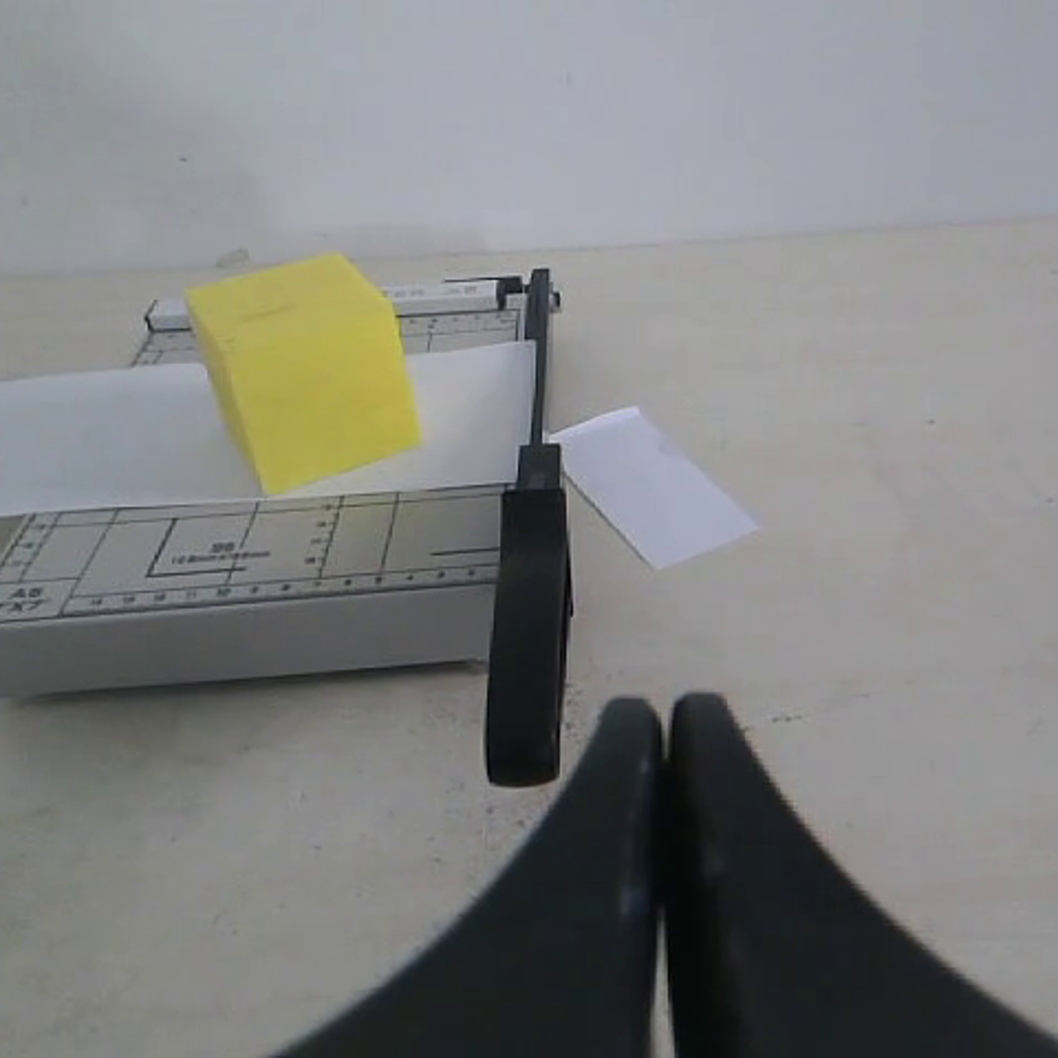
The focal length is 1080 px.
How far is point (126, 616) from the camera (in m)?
0.35
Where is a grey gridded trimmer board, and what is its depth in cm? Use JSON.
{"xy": [142, 596], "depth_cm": 35.8}
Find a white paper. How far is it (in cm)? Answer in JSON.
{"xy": [627, 468], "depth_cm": 47.4}
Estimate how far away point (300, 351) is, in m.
0.38
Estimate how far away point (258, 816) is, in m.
0.33
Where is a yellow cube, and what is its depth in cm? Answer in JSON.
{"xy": [300, 340], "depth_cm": 38.1}
